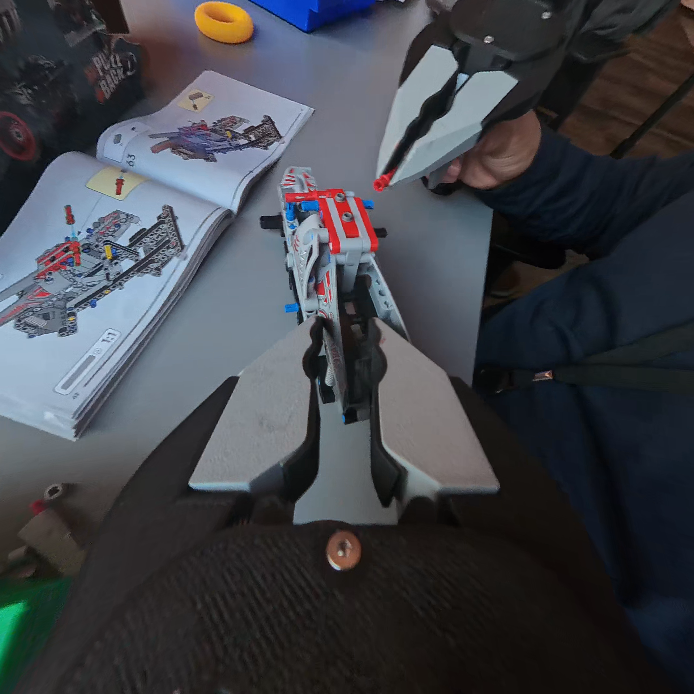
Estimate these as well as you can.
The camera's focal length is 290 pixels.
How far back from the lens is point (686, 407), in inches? 6.8 inches
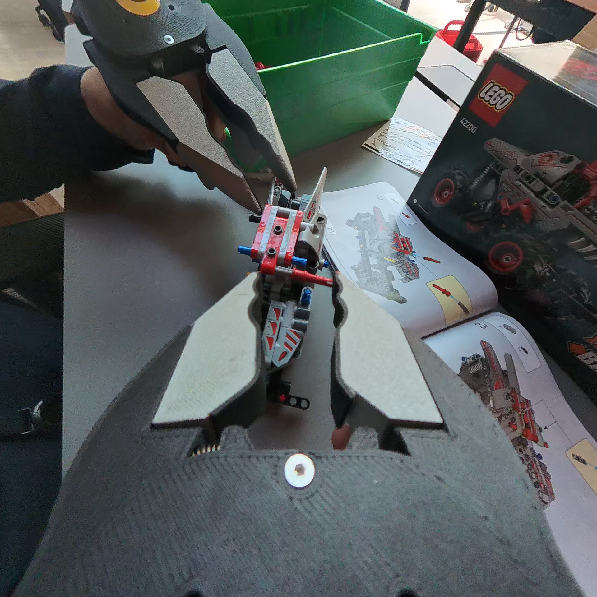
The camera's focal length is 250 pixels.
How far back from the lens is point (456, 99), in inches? 17.5 inches
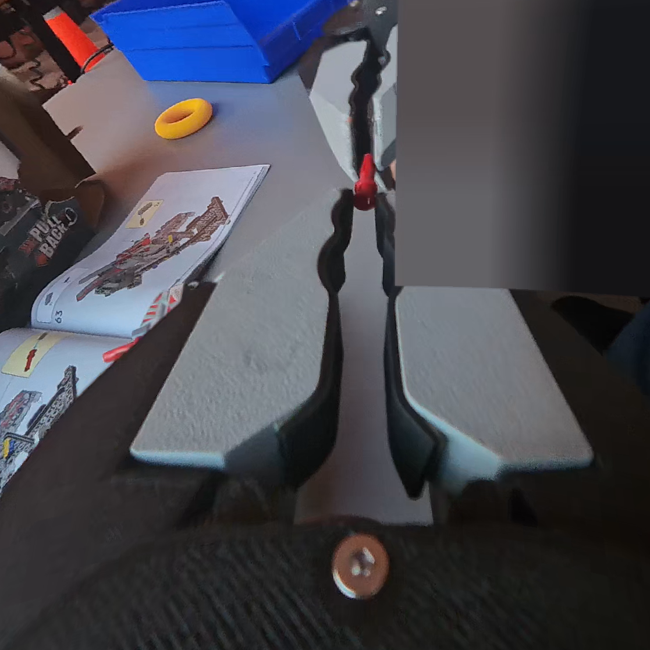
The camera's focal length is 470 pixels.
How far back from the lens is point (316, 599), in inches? 2.1 inches
